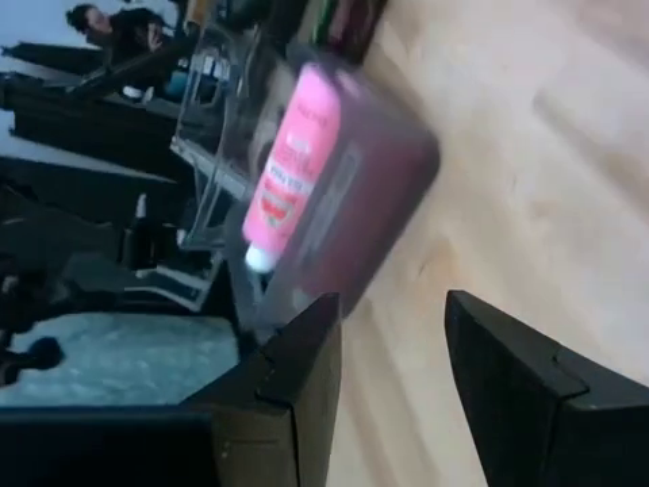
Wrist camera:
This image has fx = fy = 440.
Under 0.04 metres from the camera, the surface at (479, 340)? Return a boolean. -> false
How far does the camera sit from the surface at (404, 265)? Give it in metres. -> 0.312 metres
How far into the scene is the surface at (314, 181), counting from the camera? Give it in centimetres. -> 30.5 centimetres
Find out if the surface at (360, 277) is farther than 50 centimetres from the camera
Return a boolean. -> false
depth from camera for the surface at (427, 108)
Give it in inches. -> 12.2 inches
